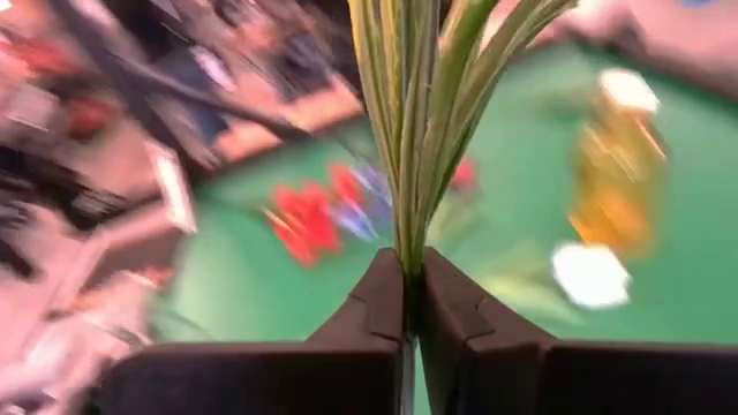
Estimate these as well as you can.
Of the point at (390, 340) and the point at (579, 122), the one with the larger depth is the point at (579, 122).
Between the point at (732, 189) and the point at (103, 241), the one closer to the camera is the point at (732, 189).
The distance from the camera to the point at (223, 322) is 43.4 cm.
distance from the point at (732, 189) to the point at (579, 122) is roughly 18.0 cm
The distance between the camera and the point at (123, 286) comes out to 56.1 cm.
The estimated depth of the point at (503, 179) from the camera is 44.9 cm.
